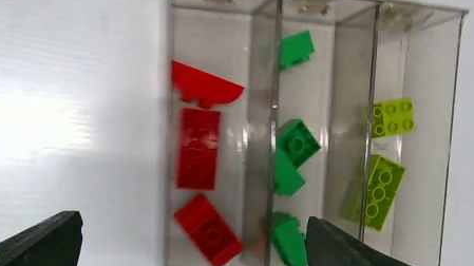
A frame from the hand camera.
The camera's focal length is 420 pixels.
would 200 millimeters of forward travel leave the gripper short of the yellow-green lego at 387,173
No

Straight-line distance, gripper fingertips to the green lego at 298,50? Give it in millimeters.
225 millimeters

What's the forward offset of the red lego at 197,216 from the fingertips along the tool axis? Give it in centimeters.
10 centimeters

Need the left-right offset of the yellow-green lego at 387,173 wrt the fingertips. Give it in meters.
Right by 0.17 meters

